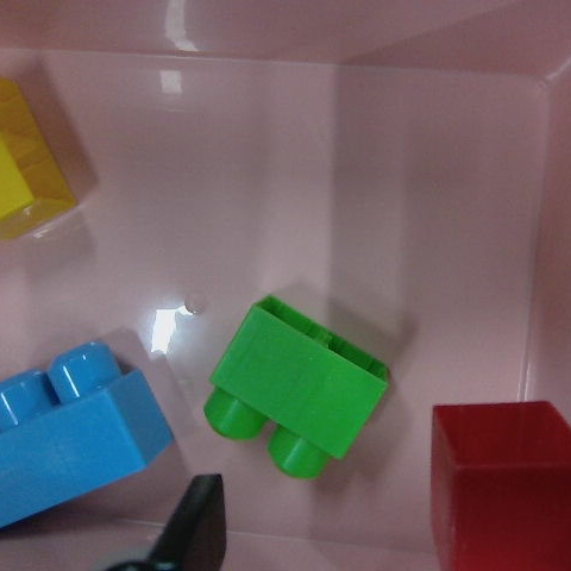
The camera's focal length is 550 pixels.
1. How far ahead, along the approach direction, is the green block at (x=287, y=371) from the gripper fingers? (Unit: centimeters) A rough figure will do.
7 centimeters
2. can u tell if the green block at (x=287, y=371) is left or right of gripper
Left
